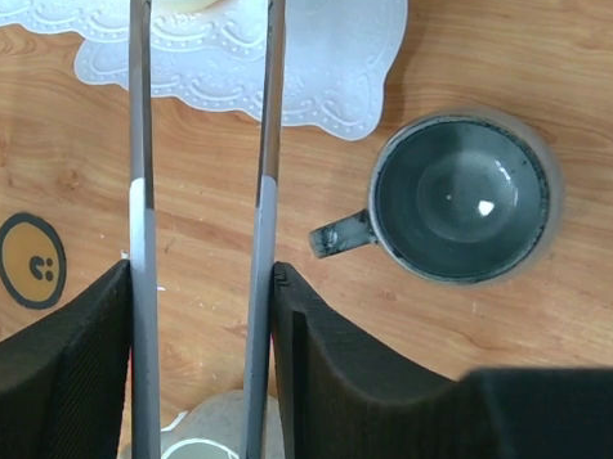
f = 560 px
Seen from the camera, the surface at (477, 243) lies at a depth of 340 millimetres.
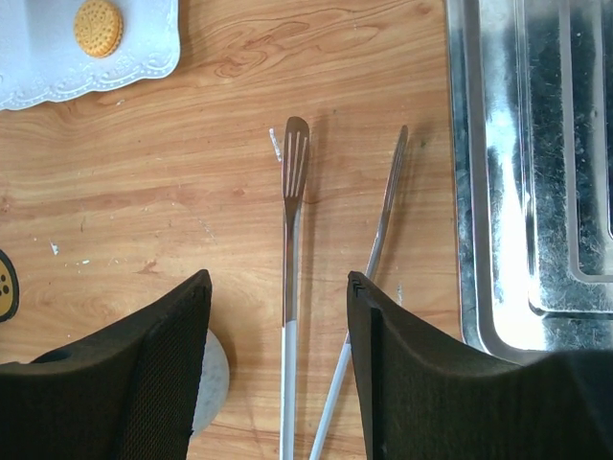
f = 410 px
Seen from the camera, the surface at (371, 136) lies at a depth of 288 millimetres.
